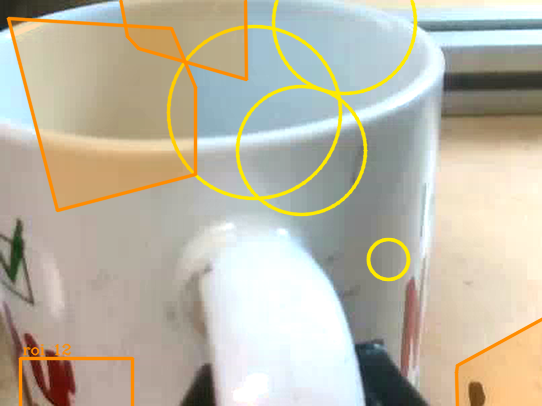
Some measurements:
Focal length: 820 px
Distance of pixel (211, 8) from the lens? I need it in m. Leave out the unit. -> 0.17
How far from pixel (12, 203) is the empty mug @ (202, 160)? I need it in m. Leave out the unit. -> 0.03
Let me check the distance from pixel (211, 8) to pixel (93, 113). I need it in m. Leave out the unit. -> 0.03
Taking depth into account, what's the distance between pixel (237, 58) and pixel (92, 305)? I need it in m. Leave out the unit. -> 0.07
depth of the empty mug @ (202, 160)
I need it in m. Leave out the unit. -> 0.10
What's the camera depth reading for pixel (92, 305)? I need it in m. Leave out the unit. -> 0.12
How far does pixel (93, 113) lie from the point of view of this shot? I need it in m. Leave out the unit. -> 0.16
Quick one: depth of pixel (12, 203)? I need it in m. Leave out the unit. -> 0.12
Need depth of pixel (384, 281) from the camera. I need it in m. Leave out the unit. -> 0.13
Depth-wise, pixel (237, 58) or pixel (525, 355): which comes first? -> pixel (237, 58)
